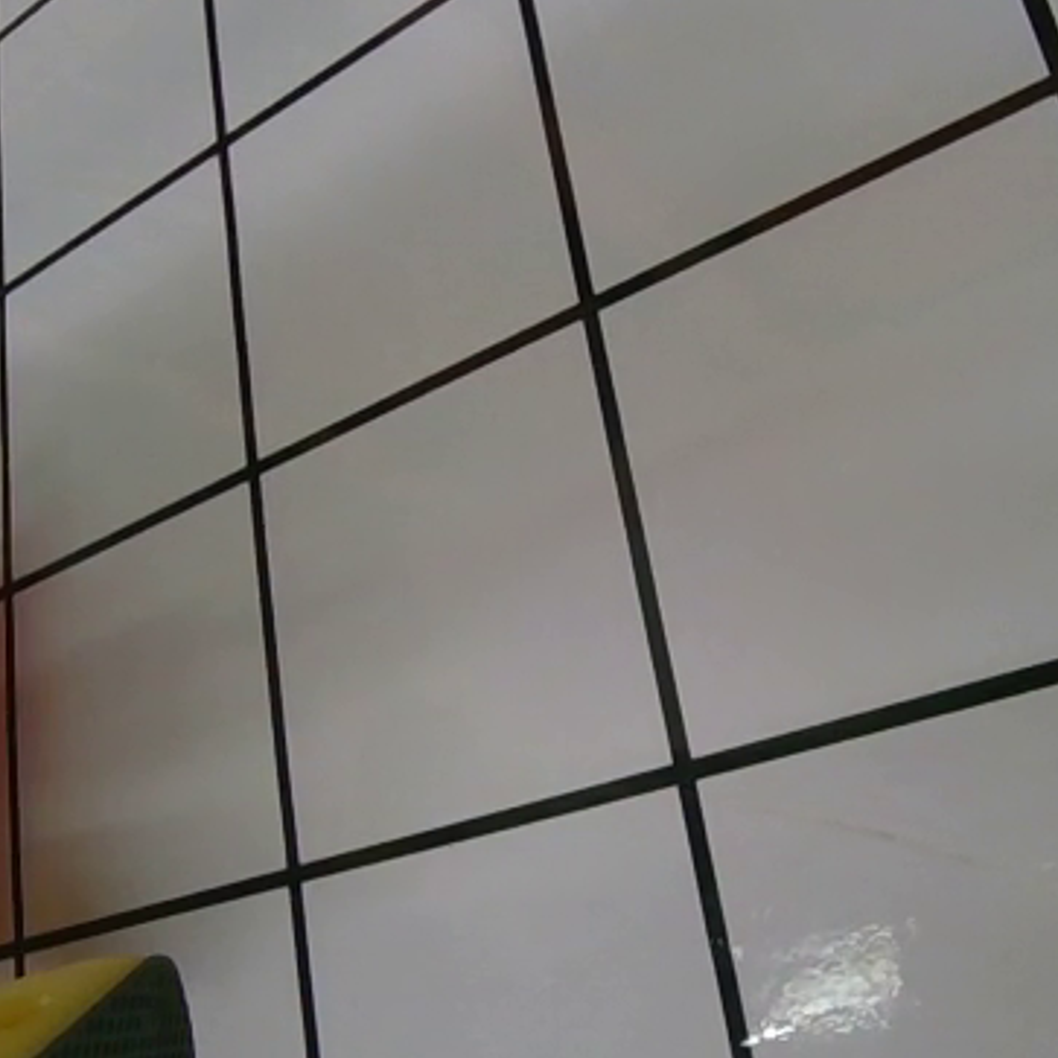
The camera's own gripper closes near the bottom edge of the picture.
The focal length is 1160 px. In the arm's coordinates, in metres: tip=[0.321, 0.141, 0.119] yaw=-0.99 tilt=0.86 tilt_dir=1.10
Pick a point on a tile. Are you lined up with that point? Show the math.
Tile: at (526, 1047)
Where the gripper would land, going straight down: (977, 944)
Offset right in the picture ≈ -0.087 m
Offset up in the picture ≈ -0.020 m
Picture right, in the arm's axes = (cos(yaw), sin(yaw)) = (cos(-0.99), sin(-0.99)) = (0.549, -0.836)
Picture up, in the arm's axes = (-sin(yaw), cos(yaw)) = (0.836, 0.549)
Move = offset right × picture right + offset up × picture up = -0.087 × (0.549, -0.836) + (-0.020) × (0.836, 0.549) = (-0.064, 0.062) m
New position = tip + move = (0.321, 0.141) + (-0.064, 0.062) = (0.257, 0.203) m
Length of the move = √((-0.064)² + 0.062²) = 0.089 m
Lined up (within 0.02 m)? 0.089 ≥ 0.02, so no
